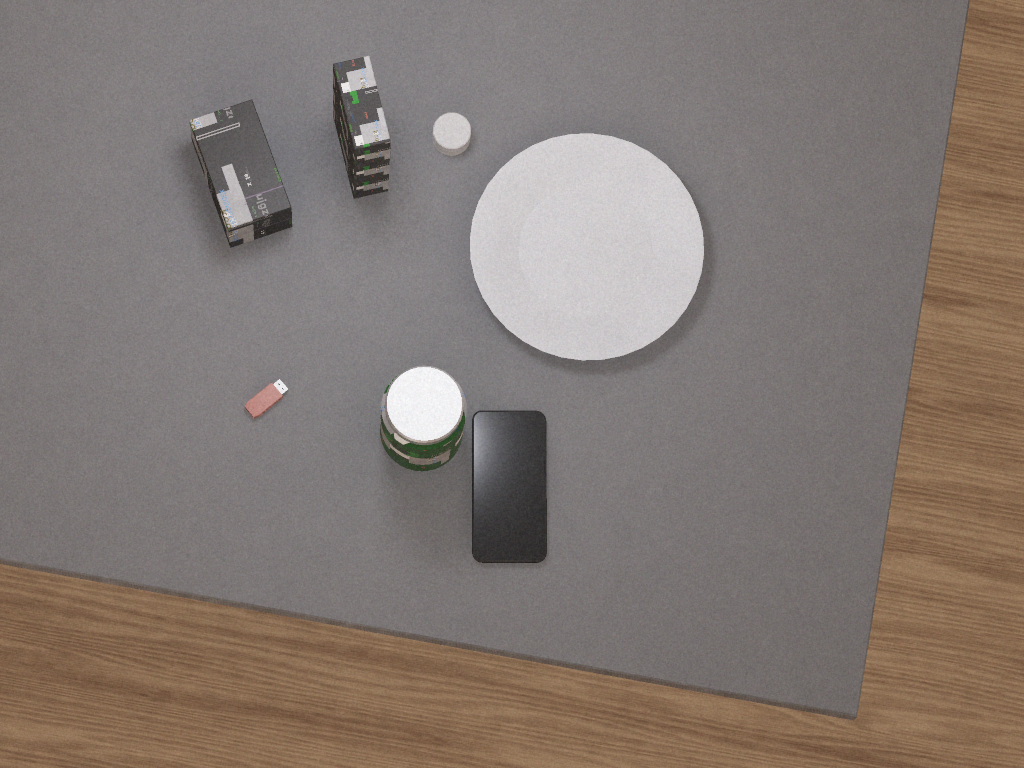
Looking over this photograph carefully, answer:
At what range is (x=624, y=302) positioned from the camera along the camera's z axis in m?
3.930

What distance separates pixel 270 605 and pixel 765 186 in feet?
2.249

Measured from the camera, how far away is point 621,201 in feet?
12.974

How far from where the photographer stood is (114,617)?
14.752ft

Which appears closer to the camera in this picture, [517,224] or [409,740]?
[517,224]

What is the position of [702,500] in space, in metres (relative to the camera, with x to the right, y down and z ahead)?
(0.197, 0.121, 3.892)

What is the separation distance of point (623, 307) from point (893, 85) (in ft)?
1.253

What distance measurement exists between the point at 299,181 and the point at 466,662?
79.8cm

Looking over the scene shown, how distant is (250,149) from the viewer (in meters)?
3.872

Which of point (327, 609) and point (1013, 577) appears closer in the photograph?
point (327, 609)

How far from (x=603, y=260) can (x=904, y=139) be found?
1.147 ft

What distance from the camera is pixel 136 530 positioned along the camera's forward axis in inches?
151.86

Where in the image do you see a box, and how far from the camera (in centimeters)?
[241,173], 386.6 centimeters

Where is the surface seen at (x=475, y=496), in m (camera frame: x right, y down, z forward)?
(-0.038, 0.116, 3.873)

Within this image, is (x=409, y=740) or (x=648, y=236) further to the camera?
(x=409, y=740)

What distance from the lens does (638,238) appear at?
3.947m

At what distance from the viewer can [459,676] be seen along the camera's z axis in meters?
4.500

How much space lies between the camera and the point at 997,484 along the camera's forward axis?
4.583 meters
